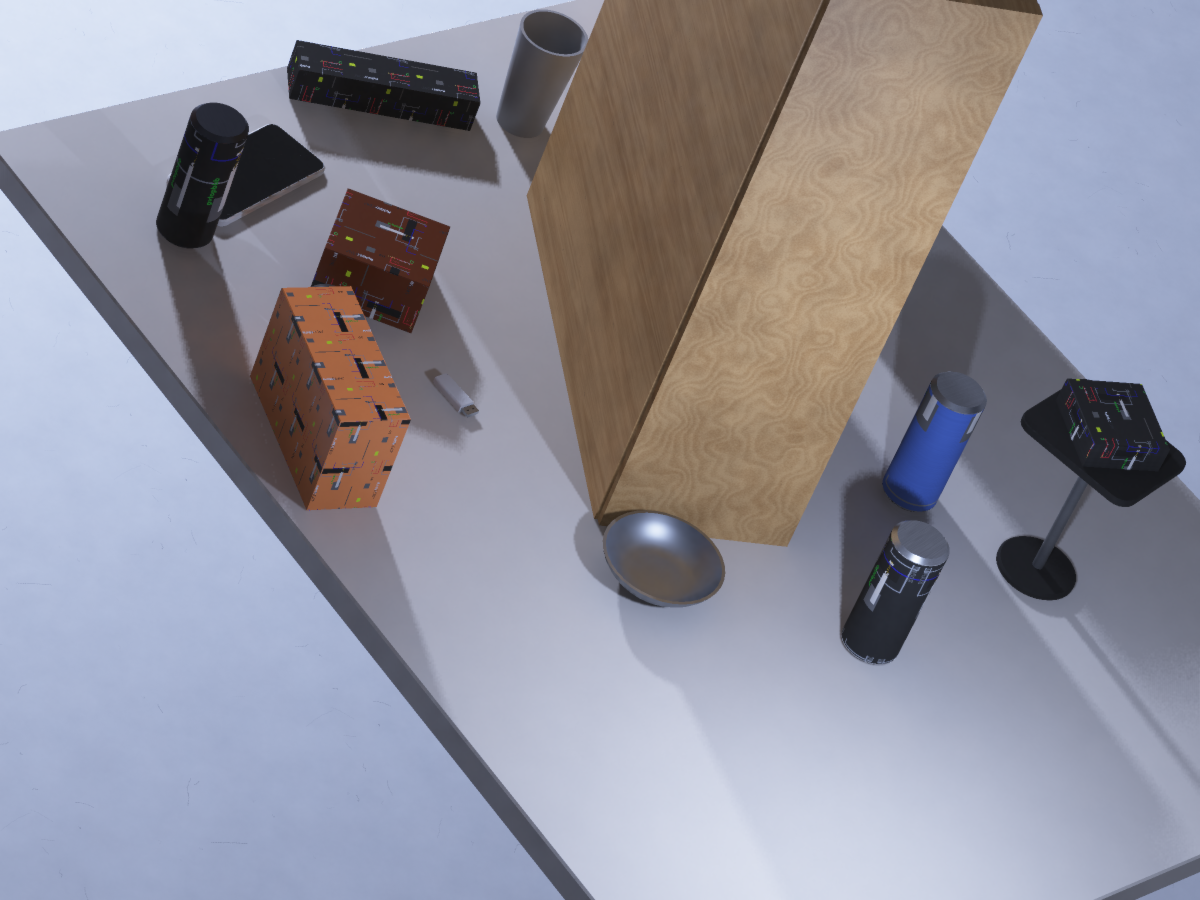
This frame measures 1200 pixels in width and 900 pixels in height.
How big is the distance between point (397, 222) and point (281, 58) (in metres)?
1.631

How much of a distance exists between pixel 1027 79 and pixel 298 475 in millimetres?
2472

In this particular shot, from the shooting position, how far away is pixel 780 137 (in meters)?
3.670

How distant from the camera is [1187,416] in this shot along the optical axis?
18.773 ft

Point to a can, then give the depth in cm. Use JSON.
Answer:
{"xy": [895, 592], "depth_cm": 388.2}

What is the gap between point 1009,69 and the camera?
3.656 metres

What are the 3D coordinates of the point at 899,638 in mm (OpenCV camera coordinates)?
(259, 163, 3923)

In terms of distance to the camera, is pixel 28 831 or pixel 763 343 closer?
pixel 763 343

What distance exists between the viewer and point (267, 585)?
4.998 metres

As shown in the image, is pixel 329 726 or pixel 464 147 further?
pixel 329 726

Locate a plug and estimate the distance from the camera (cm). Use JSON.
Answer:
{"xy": [455, 395], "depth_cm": 401.3}

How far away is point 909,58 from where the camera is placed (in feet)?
11.912

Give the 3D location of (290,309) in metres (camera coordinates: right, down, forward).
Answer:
(-0.264, -0.120, 3.876)

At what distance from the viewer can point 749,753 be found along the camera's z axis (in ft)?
12.528

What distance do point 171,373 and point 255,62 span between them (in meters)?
1.765

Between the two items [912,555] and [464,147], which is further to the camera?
[464,147]

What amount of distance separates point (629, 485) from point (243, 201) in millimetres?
468

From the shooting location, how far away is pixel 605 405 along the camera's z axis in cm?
397.3

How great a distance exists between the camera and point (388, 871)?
475.1 centimetres
